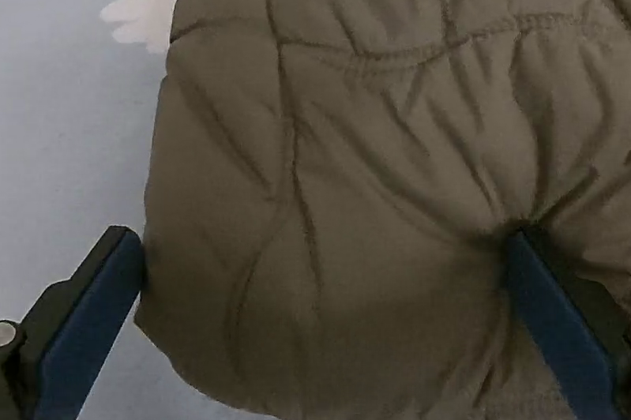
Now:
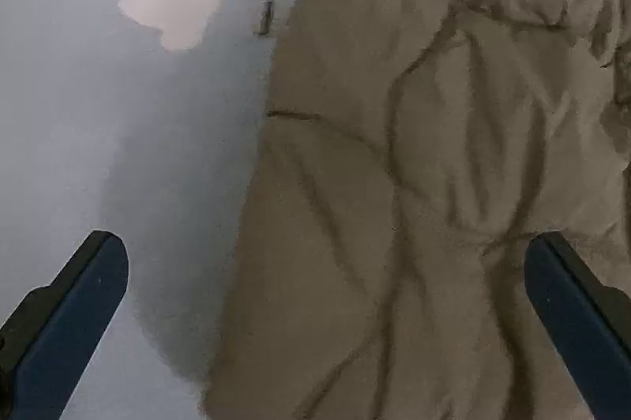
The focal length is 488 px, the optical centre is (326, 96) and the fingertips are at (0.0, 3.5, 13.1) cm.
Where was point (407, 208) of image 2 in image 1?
[290, 61]
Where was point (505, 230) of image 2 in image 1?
[439, 41]
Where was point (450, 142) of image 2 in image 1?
out of view
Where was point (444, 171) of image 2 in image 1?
[331, 11]
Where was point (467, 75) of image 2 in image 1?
out of view
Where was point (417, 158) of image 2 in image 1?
[297, 10]
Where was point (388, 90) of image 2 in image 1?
out of view
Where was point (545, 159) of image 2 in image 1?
out of view
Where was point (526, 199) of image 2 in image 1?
out of view
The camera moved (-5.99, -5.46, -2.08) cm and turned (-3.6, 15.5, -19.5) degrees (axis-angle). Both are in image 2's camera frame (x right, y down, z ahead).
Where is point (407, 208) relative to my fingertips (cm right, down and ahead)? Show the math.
In image 1: (290, 61)
Lens distortion: small
With the camera's turn undone = (290, 61) rotated by (3.6, -15.5, 19.5) degrees = (173, -6)
Shift in x = 173 - 407 = -234 px
Pixels from centre = 173 - 326 = -153 px
Depth = (focal length * move right - pixels from centre * move ahead) / shift = (488 * (-5.99) - (-153) * (-2.08)) / (-234) = (-2923.12 - 318.24) / (-234) = -3241.36 / (-234) = 13.9 cm
Right of the camera = (x - centre x) * depth / focal length = (407 - 326) * 13.9 / 488 = 2.3 cm
Down from the camera = (y - centre y) * depth / focal length = (208 - 96) * 13.9 / 488 = 3.2 cm
Offset = (right, down, depth) - fingertips = (2.3, 3.2, 13.9) - (0.0, 3.5, 13.1) = (2.3, -0.3, 0.8) cm
Is that point where the fingertips would close? maybe
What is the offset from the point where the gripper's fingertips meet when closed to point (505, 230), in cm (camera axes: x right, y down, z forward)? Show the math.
In image 1: (439, 41)
Lens distortion: large, but it mostly cancels out here
With the camera's turn undone = (439, 41) rotated by (3.6, -15.5, 19.5) degrees = (324, 30)
Shift in y = 30 - 230 = -200 px
Pixels from centre = 30 - 96 = -66 px
Depth = (focal length * move down - pixels from centre * move ahead) / shift = (488 * (-5.46) - (-66) * (-2.08)) / (-200) = (-2664.48 - 137.28) / (-200) = -2801.76 / (-200) = 14.0 cm
Right of the camera ≈ 5.6 cm
Down from the camera ≈ 4.2 cm
Offset = (right, down, depth) - fingertips = (5.6, 4.2, 14.0) - (0.0, 3.5, 13.1) = (5.6, 0.7, 0.9) cm
Is that point where the fingertips would close? no
